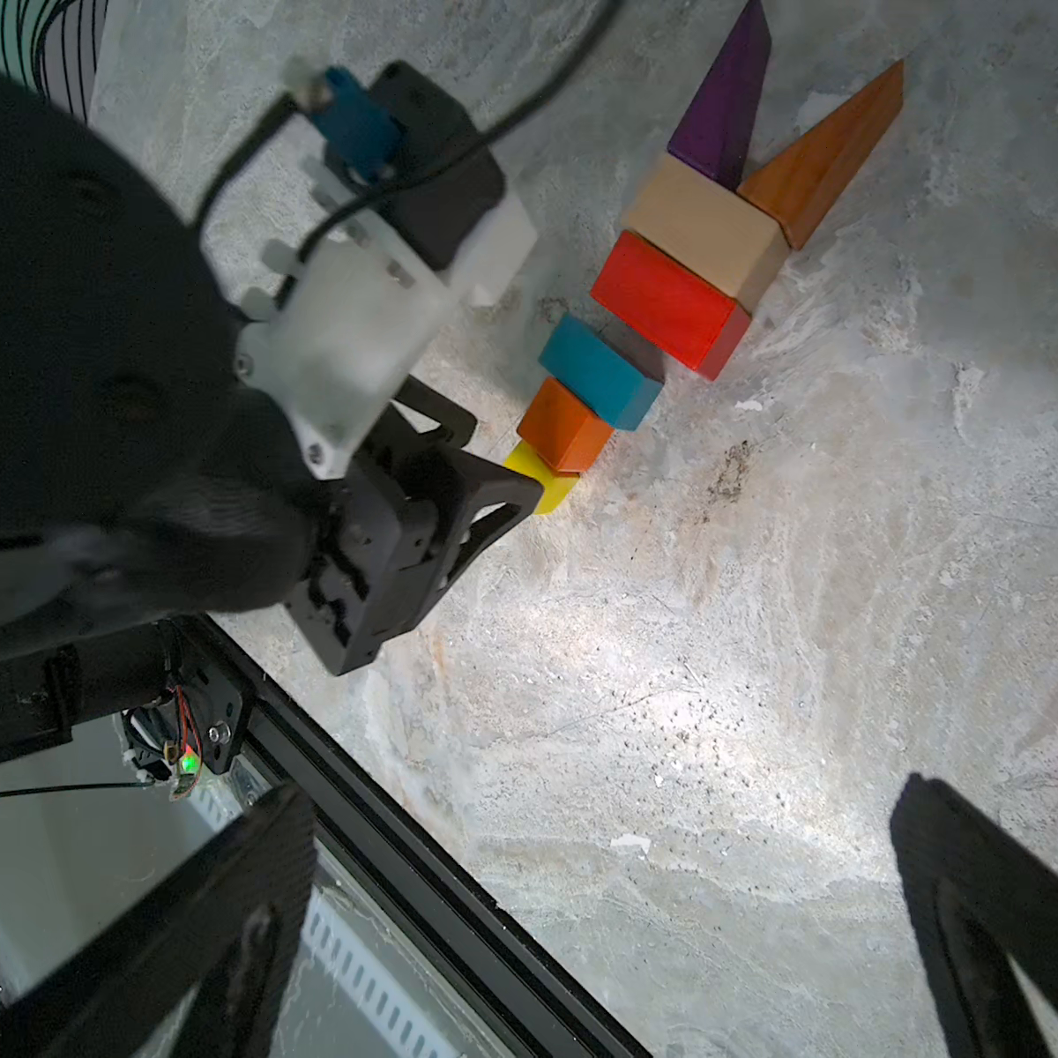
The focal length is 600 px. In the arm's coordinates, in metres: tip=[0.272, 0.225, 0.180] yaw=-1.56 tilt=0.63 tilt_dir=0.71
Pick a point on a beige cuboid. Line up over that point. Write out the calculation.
Beige cuboid: pixel (709, 231)
Going straight down, the gripper lands at: (770, 653)
Offset right in the picture ≈ -0.019 m
Offset up in the picture ≈ 0.158 m
Picture right, in the arm's axes = (cos(yaw), sin(yaw)) = (cos(-1.56), sin(-1.56)) = (0.011, -1.000)
Picture up, in the arm's axes = (-sin(yaw), cos(yaw)) = (1.000, 0.011)
Move = offset right × picture right + offset up × picture up = -0.019 × (0.011, -1.000) + 0.158 × (1.000, 0.011) = (0.158, 0.021) m
Goal = tip + move = (0.272, 0.225) + (0.158, 0.021) = (0.430, 0.246) m
Length of the move = √(0.158² + 0.021²) = 0.159 m
Already lined up (within 0.02 m)? 0.159 ≥ 0.02, so no
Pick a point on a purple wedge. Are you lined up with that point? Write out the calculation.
Purple wedge: pixel (726, 90)
Going straight down, the gripper lands at: (770, 653)
Offset right in the picture ≈ -0.015 m
Offset up in the picture ≈ 0.212 m
Picture right, in the arm's axes = (cos(yaw), sin(yaw)) = (cos(-1.56), sin(-1.56)) = (0.011, -1.000)
Picture up, in the arm's axes = (-sin(yaw), cos(yaw)) = (1.000, 0.011)
Move = offset right × picture right + offset up × picture up = -0.015 × (0.011, -1.000) + 0.212 × (1.000, 0.011) = (0.212, 0.017) m
Goal = tip + move = (0.272, 0.225) + (0.212, 0.017) = (0.484, 0.242) m
Length of the move = √(0.212² + 0.017²) = 0.213 m
Lined up (within 0.02 m)? 0.213 ≥ 0.02, so no
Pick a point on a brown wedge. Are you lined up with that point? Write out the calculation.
Brown wedge: pixel (828, 152)
Going straight down, the gripper lands at: (770, 653)
Offset right in the picture ≈ 0.024 m
Offset up in the picture ≈ 0.180 m
Picture right, in the arm's axes = (cos(yaw), sin(yaw)) = (cos(-1.56), sin(-1.56)) = (0.011, -1.000)
Picture up, in the arm's axes = (-sin(yaw), cos(yaw)) = (1.000, 0.011)
Move = offset right × picture right + offset up × picture up = 0.024 × (0.011, -1.000) + 0.180 × (1.000, 0.011) = (0.180, -0.022) m
Goal = tip + move = (0.272, 0.225) + (0.180, -0.022) = (0.452, 0.203) m
Length of the move = √(0.180² + (-0.022)²) = 0.181 m
Lined up (within 0.02 m)? 0.181 ≥ 0.02, so no
